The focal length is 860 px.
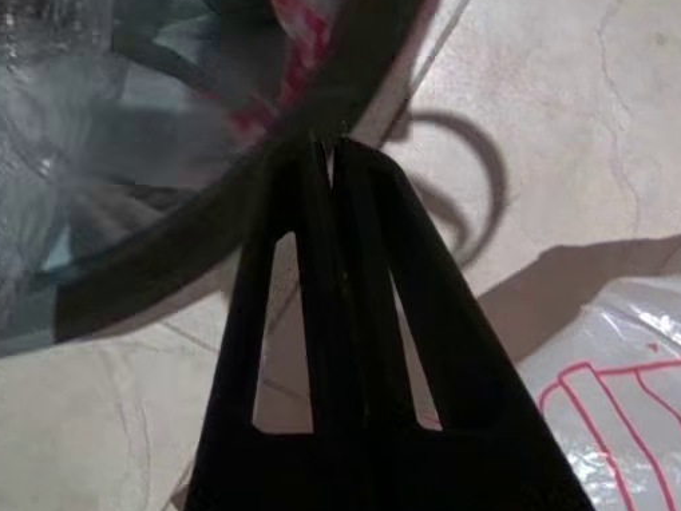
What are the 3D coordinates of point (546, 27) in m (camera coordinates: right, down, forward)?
(0.103, -0.115, 0.437)

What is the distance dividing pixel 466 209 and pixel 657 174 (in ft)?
0.33

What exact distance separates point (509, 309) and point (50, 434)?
0.28m

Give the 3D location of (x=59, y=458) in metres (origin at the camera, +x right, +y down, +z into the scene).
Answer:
(-0.168, 0.121, 0.509)

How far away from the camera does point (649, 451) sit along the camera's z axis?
0.39 meters

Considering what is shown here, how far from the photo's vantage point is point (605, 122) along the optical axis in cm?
45.2

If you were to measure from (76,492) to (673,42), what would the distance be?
417 millimetres

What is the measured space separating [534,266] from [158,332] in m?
0.21

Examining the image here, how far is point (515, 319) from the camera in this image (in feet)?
1.59

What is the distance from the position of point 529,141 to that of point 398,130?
0.07 meters

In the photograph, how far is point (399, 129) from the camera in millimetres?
455

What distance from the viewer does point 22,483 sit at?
0.51 m

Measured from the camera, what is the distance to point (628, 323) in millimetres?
401

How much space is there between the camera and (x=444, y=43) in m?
0.44

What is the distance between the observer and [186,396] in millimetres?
502

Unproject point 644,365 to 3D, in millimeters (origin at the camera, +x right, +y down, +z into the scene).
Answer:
(133, 48, 396)

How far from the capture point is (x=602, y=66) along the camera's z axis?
443 mm
